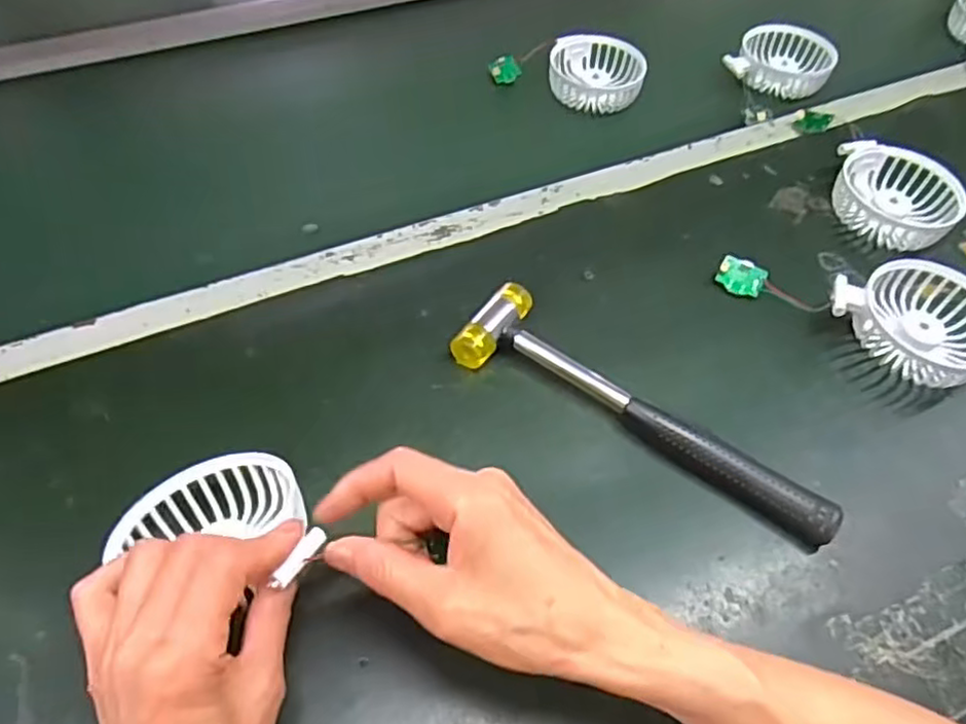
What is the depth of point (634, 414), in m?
0.418
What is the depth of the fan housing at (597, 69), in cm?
67.8
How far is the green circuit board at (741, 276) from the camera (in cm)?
49.6
